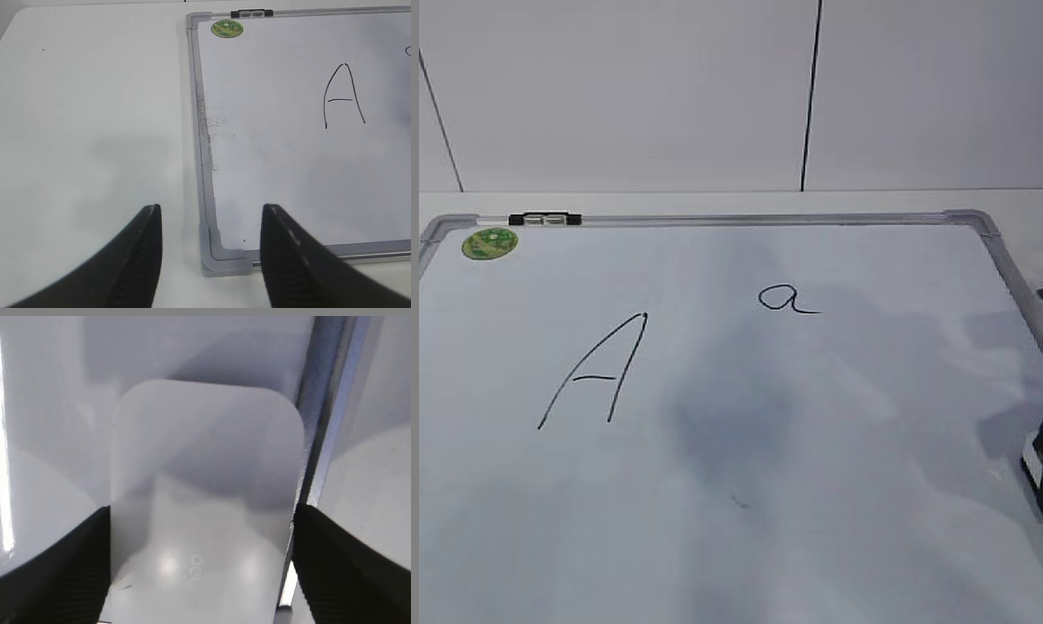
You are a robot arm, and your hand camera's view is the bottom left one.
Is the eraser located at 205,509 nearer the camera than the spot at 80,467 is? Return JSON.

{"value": true}

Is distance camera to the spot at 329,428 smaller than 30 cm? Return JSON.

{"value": true}

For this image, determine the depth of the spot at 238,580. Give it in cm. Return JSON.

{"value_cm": 11.3}

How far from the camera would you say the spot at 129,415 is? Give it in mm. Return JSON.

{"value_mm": 103}

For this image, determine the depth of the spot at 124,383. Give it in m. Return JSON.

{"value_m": 0.127}

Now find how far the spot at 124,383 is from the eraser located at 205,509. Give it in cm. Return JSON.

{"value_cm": 6.1}

